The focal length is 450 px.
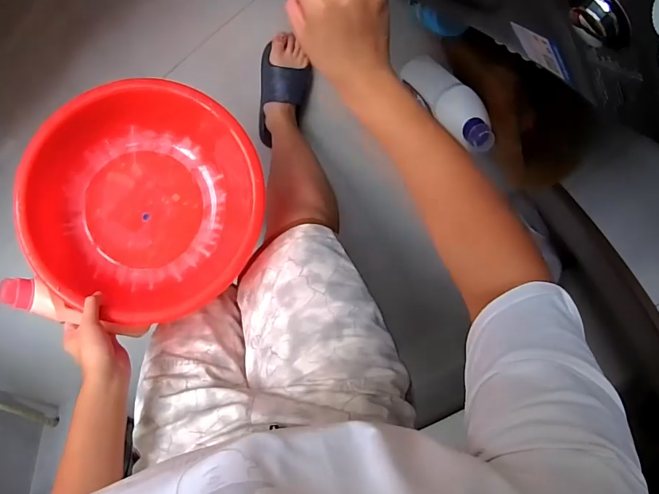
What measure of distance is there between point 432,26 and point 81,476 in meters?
1.08

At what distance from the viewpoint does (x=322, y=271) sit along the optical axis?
0.65 meters

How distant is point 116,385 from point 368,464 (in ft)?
1.18

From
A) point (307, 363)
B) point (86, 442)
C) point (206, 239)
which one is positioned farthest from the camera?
point (206, 239)

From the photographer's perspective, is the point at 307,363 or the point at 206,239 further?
the point at 206,239

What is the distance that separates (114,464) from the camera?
439mm

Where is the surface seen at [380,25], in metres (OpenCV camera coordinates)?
(0.058, -0.209, 0.391)

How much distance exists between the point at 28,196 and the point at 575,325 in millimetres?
676

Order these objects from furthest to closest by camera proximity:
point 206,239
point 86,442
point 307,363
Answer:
point 206,239, point 307,363, point 86,442

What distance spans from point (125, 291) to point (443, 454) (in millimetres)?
558

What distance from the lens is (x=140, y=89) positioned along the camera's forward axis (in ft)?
1.99

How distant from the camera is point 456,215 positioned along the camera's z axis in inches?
15.55

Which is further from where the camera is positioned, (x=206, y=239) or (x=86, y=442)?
(x=206, y=239)

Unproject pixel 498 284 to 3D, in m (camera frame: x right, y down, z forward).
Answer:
(0.158, 0.033, 0.394)

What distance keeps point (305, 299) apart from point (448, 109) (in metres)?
0.56

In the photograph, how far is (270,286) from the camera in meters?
0.66

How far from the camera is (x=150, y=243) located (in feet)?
2.21

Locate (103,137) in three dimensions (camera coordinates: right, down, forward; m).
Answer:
(-0.354, -0.180, 0.637)

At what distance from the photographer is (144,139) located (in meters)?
0.68

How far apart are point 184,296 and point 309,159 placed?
408mm

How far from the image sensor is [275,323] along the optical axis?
620 millimetres

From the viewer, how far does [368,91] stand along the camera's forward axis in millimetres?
407
